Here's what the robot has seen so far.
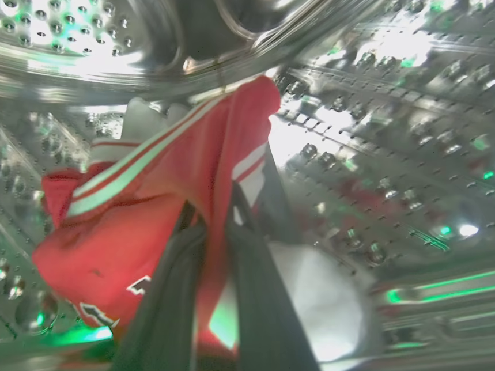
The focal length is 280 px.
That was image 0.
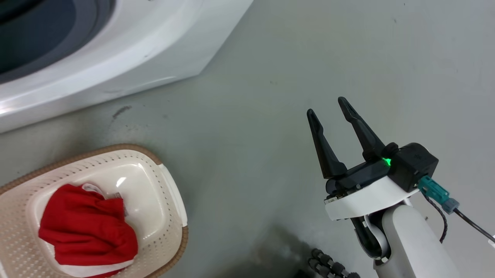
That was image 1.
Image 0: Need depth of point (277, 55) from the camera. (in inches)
around 12.5 inches
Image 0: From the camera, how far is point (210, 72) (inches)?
around 12.6 inches
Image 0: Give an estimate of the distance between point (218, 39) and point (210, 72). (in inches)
around 1.4 inches
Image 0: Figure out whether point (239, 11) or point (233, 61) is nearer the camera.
point (239, 11)
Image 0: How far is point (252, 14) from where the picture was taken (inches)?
around 11.1 inches
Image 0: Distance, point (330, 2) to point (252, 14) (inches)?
around 3.1 inches
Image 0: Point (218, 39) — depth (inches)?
around 11.8 inches
